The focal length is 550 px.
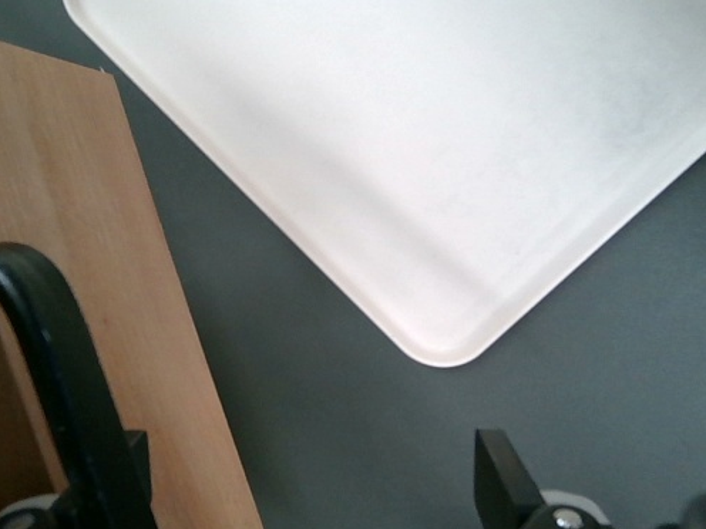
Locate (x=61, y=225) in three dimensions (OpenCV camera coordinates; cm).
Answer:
(-9.3, -1.3, 17.2)

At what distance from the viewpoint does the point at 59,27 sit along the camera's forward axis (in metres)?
0.381

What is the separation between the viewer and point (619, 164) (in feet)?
1.030

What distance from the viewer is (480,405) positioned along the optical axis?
1.183 feet

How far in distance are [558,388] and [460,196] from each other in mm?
135

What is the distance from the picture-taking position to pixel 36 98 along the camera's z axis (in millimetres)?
176

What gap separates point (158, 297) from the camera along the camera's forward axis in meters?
0.212

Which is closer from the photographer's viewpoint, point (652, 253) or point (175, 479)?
point (175, 479)

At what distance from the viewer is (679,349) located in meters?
0.326

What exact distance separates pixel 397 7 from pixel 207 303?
0.236m

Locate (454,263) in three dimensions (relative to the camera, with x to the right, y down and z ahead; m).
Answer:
(0.063, -0.001, 0.345)

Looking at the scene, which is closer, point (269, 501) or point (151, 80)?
point (151, 80)

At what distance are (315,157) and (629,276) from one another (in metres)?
0.205

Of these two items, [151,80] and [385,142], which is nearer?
[385,142]

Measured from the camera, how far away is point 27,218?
0.524 ft

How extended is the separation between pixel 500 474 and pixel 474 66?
10.47 inches

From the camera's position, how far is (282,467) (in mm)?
404

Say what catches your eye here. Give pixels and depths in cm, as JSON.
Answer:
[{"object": "tray", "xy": [451, 94], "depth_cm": 32.8}, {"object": "handle", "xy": [44, 349], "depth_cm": 10.4}]
